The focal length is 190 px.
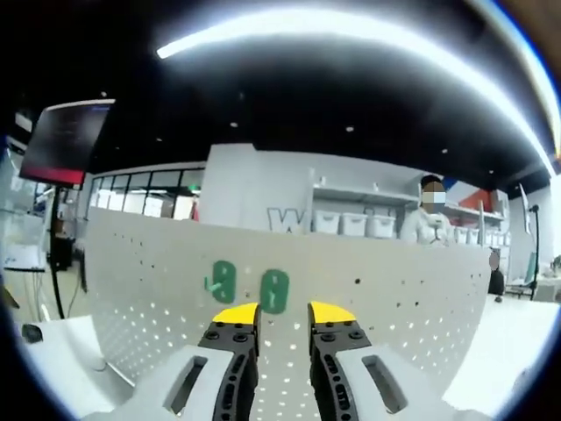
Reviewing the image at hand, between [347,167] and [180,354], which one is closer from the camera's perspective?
[180,354]

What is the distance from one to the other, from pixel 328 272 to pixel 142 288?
0.234 meters

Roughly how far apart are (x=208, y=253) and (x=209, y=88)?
236.8 centimetres

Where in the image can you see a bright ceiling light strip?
[351, 26]

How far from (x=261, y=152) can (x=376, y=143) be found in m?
1.836

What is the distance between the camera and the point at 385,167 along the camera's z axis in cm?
267.6

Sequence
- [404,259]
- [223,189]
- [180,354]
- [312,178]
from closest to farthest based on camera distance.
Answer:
[180,354], [404,259], [312,178], [223,189]

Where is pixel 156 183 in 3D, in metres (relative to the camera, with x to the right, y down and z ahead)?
(-3.068, -0.800, 3.662)

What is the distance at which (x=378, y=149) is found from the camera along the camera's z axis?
247.9 cm

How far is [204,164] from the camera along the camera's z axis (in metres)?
3.515

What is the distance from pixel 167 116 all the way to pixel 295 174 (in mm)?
2266

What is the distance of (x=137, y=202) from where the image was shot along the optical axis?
3.606 metres

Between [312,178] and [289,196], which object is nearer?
[312,178]

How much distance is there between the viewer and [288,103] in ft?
6.413

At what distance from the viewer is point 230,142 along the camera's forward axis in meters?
2.849

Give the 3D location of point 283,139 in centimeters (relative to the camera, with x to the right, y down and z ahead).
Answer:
(-0.6, -118.9, 266.5)

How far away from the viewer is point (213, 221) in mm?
2695

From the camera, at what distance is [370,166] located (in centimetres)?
271.1
